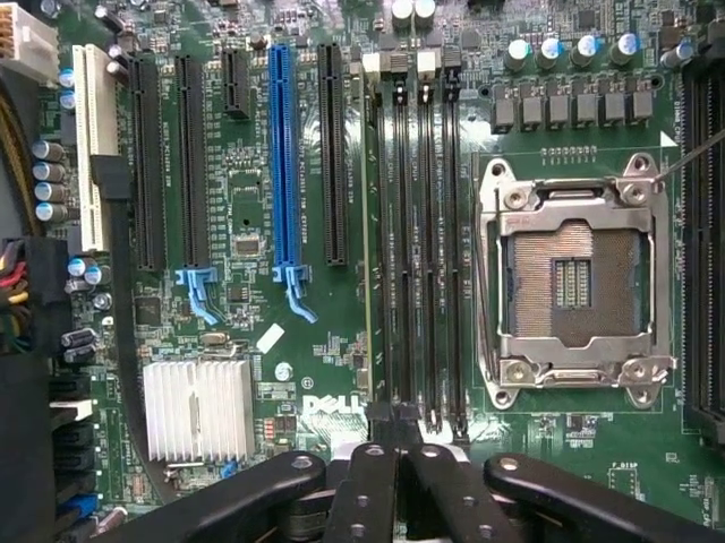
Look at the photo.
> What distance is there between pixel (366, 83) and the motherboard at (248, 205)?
7.1 centimetres.
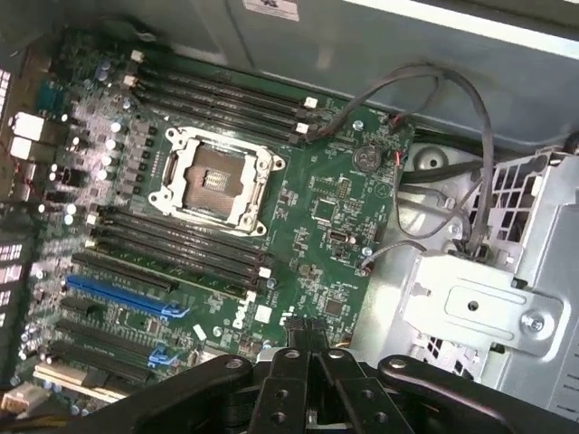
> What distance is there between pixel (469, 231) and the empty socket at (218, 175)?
20.5 centimetres.
